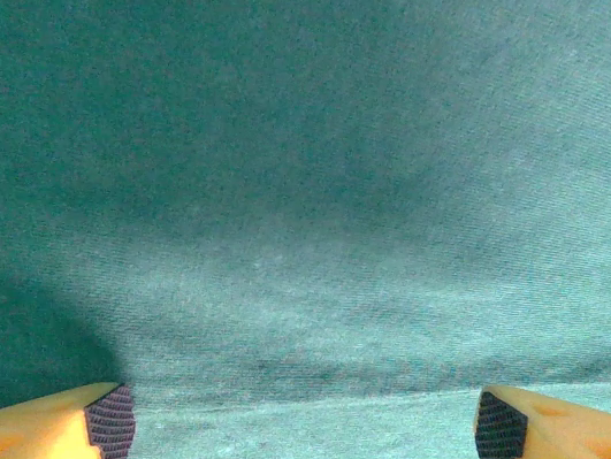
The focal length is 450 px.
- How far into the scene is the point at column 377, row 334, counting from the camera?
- 11.5 centimetres
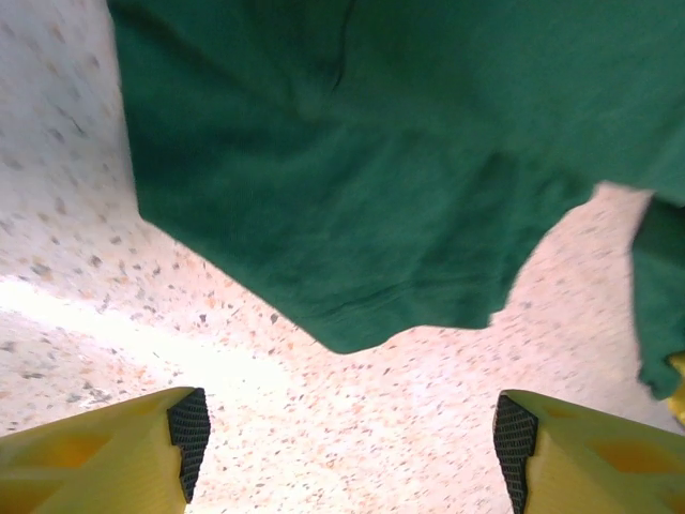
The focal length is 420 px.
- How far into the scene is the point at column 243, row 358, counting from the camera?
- 16.8 centimetres
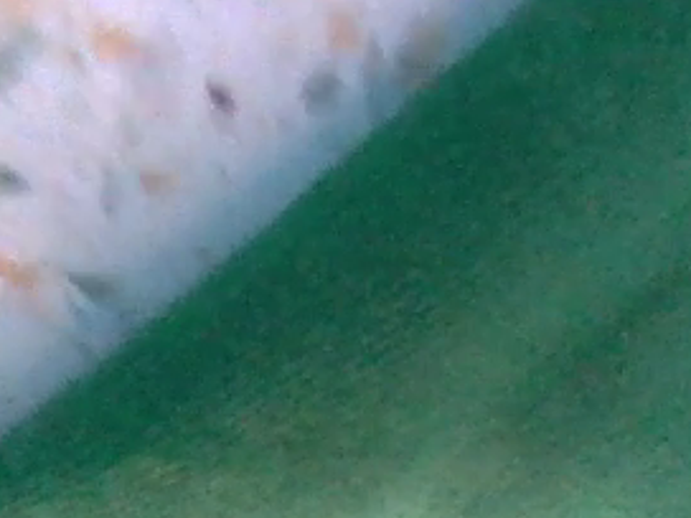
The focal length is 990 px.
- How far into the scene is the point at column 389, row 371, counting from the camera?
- 6.6 centimetres
